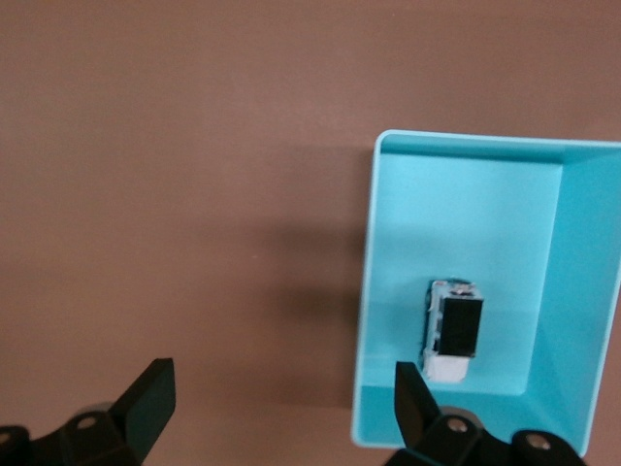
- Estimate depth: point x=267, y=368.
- 488 mm
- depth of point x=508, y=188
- 443 mm
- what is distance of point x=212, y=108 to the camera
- 439 mm
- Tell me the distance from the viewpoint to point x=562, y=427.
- 412 mm
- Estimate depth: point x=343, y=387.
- 489 mm
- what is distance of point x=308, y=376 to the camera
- 488 mm
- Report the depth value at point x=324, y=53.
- 426 mm
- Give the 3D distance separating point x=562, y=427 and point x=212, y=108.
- 535 mm
